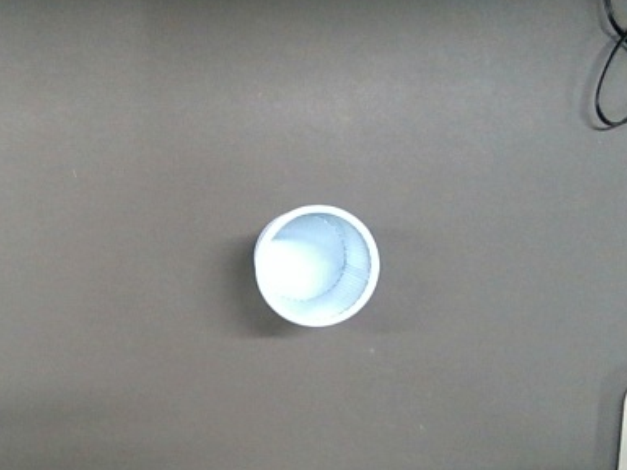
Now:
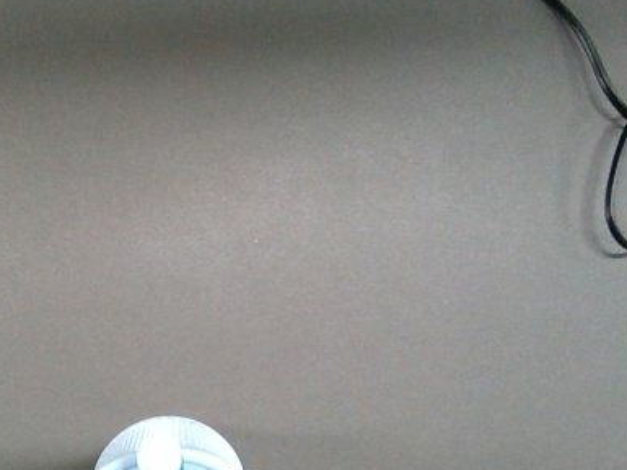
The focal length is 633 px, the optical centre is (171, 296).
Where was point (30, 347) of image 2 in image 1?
[223, 166]
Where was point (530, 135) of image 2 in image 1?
[553, 46]
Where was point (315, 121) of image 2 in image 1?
[412, 31]
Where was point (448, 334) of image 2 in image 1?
[482, 172]
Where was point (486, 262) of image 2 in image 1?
[512, 128]
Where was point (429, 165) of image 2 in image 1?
[483, 63]
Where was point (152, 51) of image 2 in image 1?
out of view
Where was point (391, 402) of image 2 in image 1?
[441, 213]
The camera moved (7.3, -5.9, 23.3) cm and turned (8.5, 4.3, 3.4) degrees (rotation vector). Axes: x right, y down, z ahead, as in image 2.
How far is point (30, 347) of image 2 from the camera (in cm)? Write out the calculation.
Same point in image 1: (223, 166)
Lens distortion: small
Corrected for the turn = (223, 166) rotated by (-8.5, -4.3, -3.4) degrees = (170, 261)
Shift in x = 170 - 30 = 140 px
Pixels from centre = 170 - 171 = -1 px
Depth = (focal length × move right - pixels from centre × move ahead) / shift = (633 × 7.3 - (-1) × 23.3) / 140 = (4620.9 - (-23.3)) / 140 = 4644.2 / 140 = 33.2 cm
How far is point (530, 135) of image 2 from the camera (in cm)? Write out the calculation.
Same point in image 1: (553, 46)
Lens distortion: small
Corrected for the turn = (553, 46) rotated by (-8.5, -4.3, -3.4) degrees = (464, 138)
Shift in x = 464 - 530 = -66 px
Pixels from centre = 464 - 171 = 293 px
Depth = (focal length × move right - pixels from centre × move ahead) / shift = (633 × 7.3 - 293 × 23.3) / (-66) = (4620.9 - 6826.9) / (-66) = -2206 / (-66) = 33.4 cm
